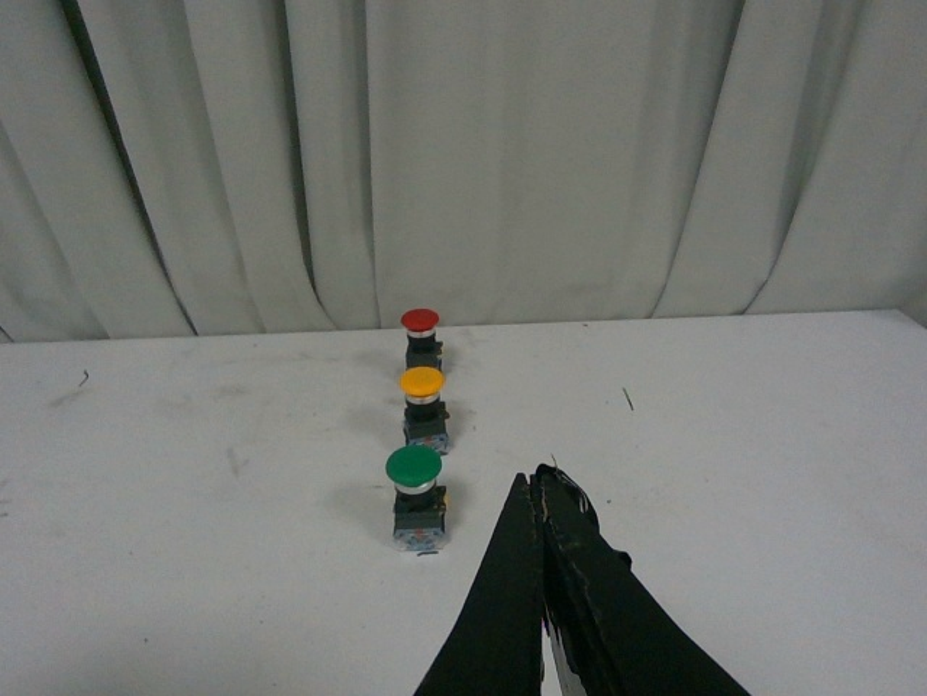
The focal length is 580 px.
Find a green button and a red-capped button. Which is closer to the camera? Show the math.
Green button: pixel (413, 464), depth ≈ 39.0 cm
Red-capped button: pixel (416, 319), depth ≈ 57.5 cm
Depths: 39.0 < 57.5
Answer: green button
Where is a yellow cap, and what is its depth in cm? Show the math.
Pixel: (420, 383)
Opposite edges: (400, 382), (443, 382)
Size in pixels = 443 - 400 = 43 px
Physical size ≈ 3.6 cm
Distance from the camera = focal length × physical size / size in pixels = 580 × 3.6 / 43 = 48.6 cm
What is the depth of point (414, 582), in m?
0.399
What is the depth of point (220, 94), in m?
0.526
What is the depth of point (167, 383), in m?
0.619
